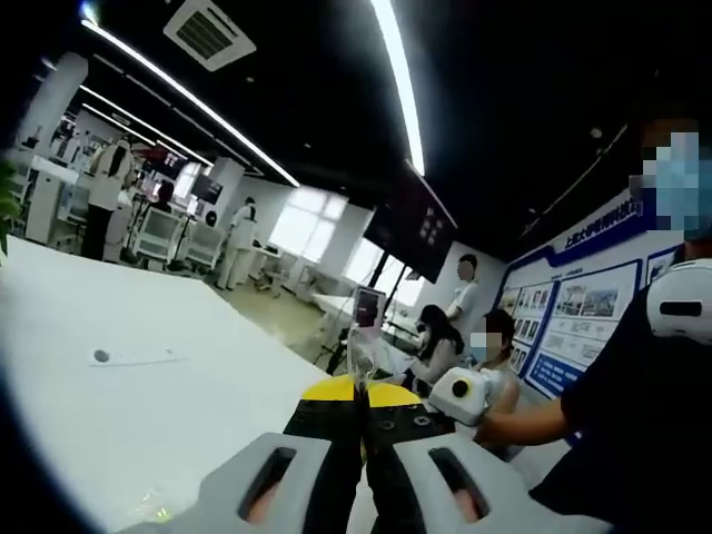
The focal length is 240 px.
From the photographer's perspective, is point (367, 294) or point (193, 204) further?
point (193, 204)

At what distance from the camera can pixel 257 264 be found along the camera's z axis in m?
4.566

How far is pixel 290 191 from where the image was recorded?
18.298 ft

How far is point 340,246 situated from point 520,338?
3929mm

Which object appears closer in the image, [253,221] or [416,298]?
[253,221]

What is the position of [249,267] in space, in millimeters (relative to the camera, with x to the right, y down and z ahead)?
(-2041, 6, 4014)

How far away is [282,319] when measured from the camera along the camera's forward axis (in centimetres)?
331.6

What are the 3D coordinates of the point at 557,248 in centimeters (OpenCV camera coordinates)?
(237.0, -22.3, 208.7)

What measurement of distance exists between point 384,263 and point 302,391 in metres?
0.669

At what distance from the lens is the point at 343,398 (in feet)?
0.283

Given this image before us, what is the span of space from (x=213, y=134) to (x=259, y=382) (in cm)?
589.0

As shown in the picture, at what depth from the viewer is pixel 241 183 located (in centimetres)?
585.6

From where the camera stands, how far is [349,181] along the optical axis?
14.387 feet

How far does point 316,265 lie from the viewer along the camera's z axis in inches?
200.18

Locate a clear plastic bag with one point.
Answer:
(356, 354)

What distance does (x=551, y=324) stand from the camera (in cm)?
168.6

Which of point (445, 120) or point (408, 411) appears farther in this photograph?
point (445, 120)

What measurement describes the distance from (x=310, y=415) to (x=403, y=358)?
103.2cm
